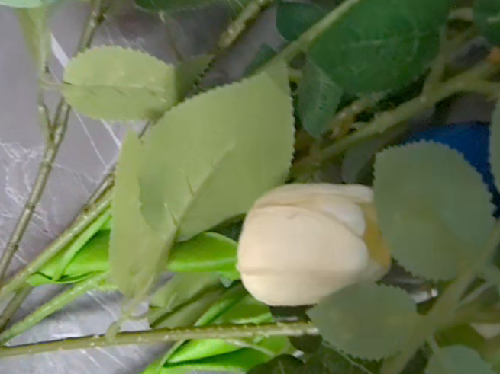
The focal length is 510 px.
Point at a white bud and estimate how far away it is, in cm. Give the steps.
Location: (312, 247)
Endpoints: (237, 262), (377, 222)
Apparent size = sqrt((377 - 237)^2 + (262 - 222)^2) = 146 px
Physical size: about 4.2 cm
Distance from the camera = focal length * physical size / apparent size = 510 * 4.2 / 146 = 14.7 cm
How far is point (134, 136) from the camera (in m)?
0.18
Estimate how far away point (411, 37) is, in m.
0.13
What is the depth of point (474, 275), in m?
0.12
